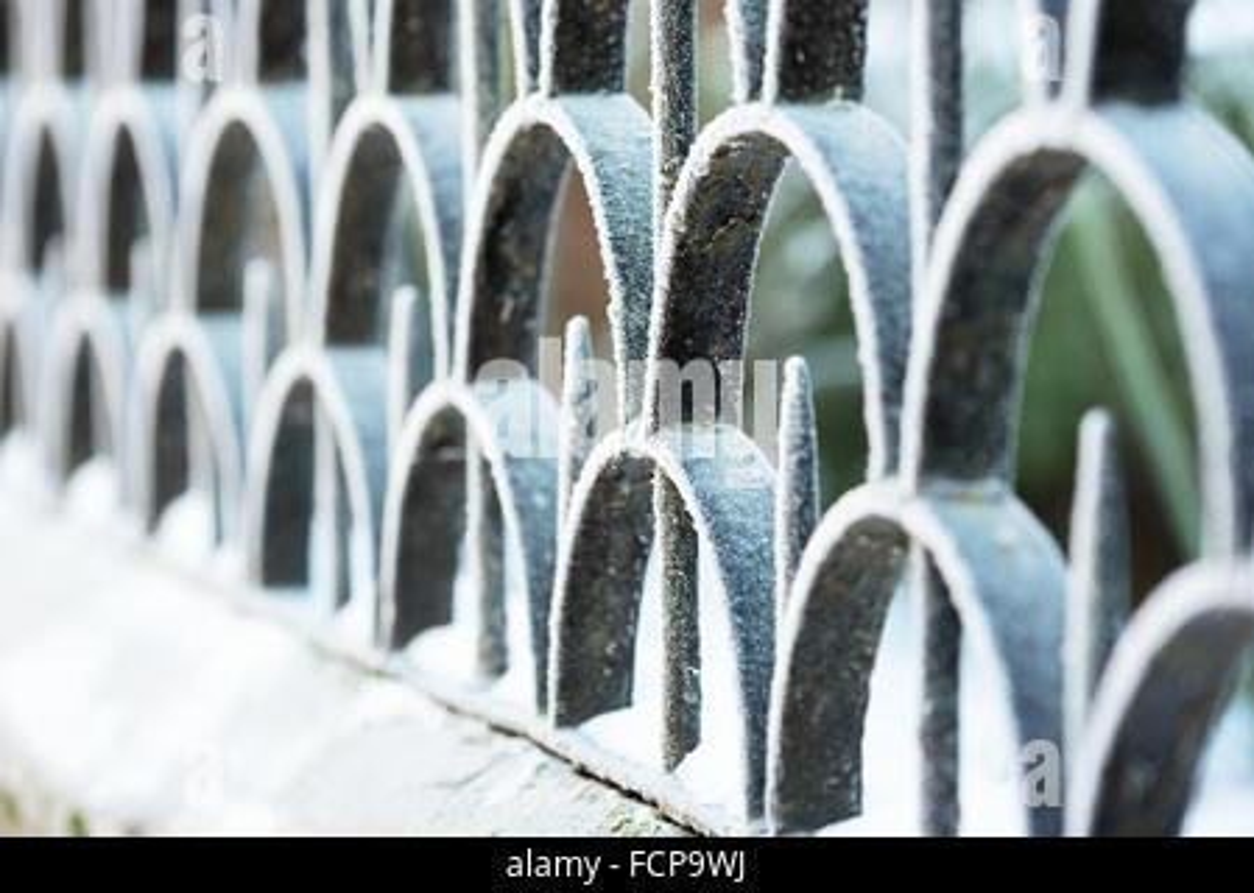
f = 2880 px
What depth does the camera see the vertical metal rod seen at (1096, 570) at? 870 millimetres or so.
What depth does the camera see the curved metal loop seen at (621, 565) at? 1143 millimetres or so.
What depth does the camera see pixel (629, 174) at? 1102 millimetres or so.
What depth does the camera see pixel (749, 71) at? 1014 millimetres or so.
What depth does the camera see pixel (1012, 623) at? 904 millimetres or so.
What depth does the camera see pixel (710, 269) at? 1056 millimetres or so.
